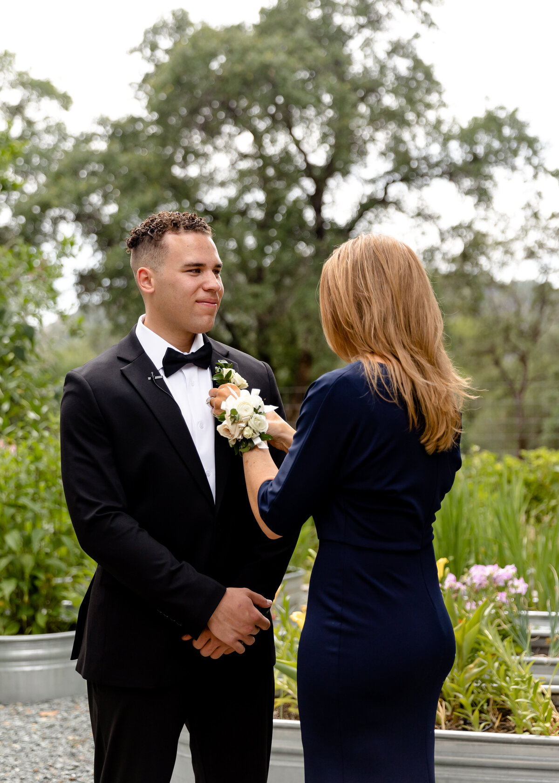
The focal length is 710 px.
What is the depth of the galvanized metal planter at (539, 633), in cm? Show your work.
Opposite edges: (538, 611), (541, 654)
Physical size ≈ 22.6 cm
Apparent size = √((541 - 538)² + (654 - 611)²) = 43 px
Distance from the camera = focal length × physical size / apparent size = 710 × 22.6 / 43 = 373.2 cm
